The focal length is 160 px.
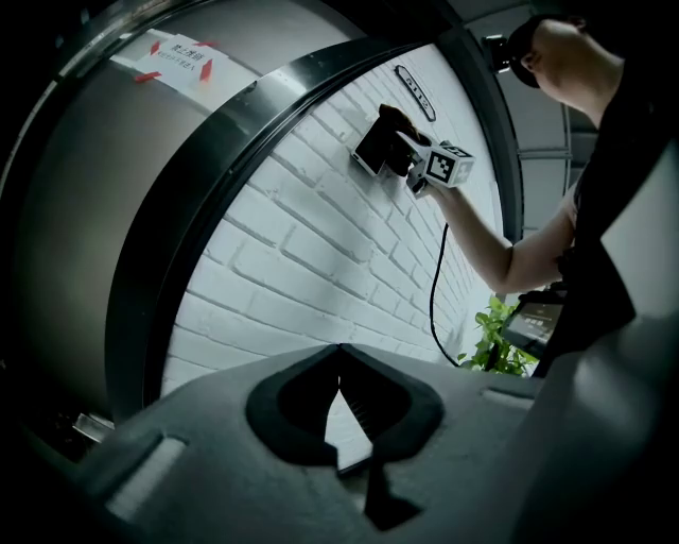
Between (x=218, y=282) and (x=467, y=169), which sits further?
(x=467, y=169)

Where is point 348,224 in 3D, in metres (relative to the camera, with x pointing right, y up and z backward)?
(0.016, 0.096, -0.328)

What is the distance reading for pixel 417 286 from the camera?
0.526m

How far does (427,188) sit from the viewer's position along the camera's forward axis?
34.2cm

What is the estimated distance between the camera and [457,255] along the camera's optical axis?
73.3cm

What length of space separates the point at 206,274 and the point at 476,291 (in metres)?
1.774

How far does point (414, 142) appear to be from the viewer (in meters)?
0.284

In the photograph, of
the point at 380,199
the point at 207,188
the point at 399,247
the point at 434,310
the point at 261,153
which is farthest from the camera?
the point at 434,310

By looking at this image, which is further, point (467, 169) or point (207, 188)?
point (467, 169)

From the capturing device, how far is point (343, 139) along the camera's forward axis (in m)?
0.285

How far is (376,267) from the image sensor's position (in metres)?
0.393

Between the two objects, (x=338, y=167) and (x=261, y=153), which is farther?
(x=338, y=167)

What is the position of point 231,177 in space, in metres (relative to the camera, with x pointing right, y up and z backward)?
(-0.153, 0.130, -0.181)

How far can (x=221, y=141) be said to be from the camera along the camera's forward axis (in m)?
0.148

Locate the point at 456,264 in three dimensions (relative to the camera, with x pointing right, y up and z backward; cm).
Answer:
(61.3, 3.4, -73.9)

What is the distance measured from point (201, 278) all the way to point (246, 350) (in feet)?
0.485

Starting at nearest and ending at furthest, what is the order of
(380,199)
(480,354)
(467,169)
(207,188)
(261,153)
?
(207,188), (261,153), (467,169), (380,199), (480,354)

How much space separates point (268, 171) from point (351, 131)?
0.709 ft

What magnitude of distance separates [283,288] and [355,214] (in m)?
0.213

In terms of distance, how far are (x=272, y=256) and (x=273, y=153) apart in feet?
0.578

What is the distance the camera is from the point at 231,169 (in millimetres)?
173

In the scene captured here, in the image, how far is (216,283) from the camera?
21.2 cm

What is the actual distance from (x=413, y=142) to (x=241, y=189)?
1.184 ft
